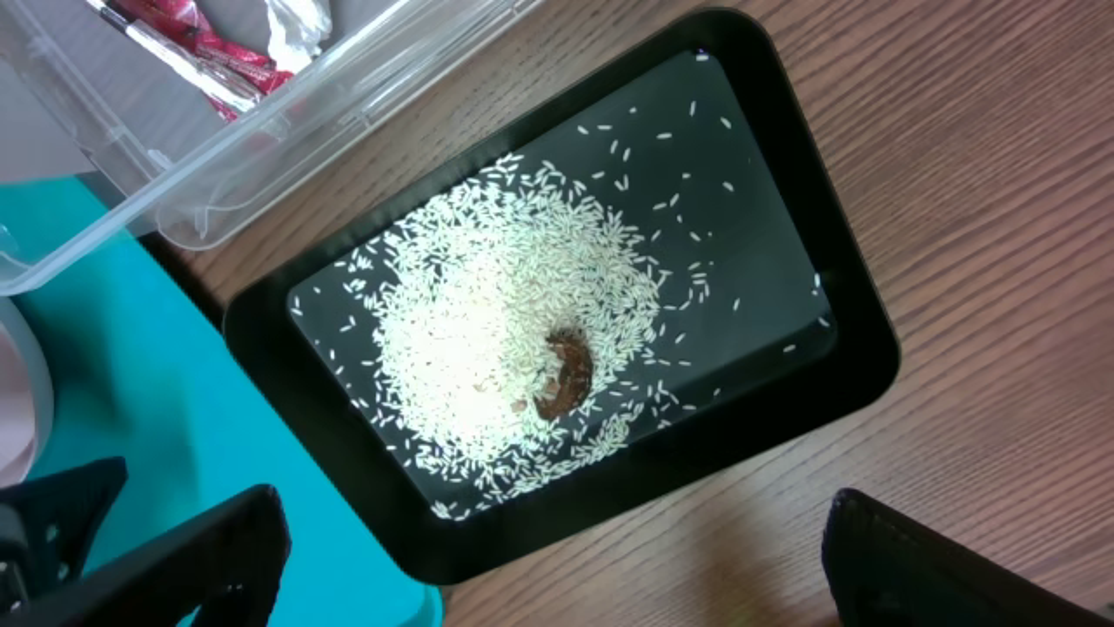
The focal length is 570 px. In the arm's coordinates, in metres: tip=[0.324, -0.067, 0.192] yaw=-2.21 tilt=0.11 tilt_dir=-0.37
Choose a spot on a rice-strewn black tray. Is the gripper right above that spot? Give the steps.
Rice-strewn black tray: at (791, 350)
Going straight down, the gripper lands at: (565, 255)
Gap right in the image ≈ 0.117 m
Gap up in the image ≈ -0.049 m
Image right, in the arm's axes = (cos(yaw), sin(yaw)) = (cos(-2.21), sin(-2.21)) = (-0.597, -0.803)
Image up, in the arm's axes = (-sin(yaw), cos(yaw)) = (0.803, -0.597)
Move = gap right · image right + gap up · image up = 0.117 · (-0.597, -0.803) + (-0.049) · (0.803, -0.597) = (-0.109, -0.065) m
New position = tip + move = (0.324, -0.067) + (-0.109, -0.065) = (0.215, -0.132) m
Length of the move = √((-0.109)² + (-0.065)²) = 0.127 m
Lined up (within 0.02 m)? 0.127 ≥ 0.02, so no
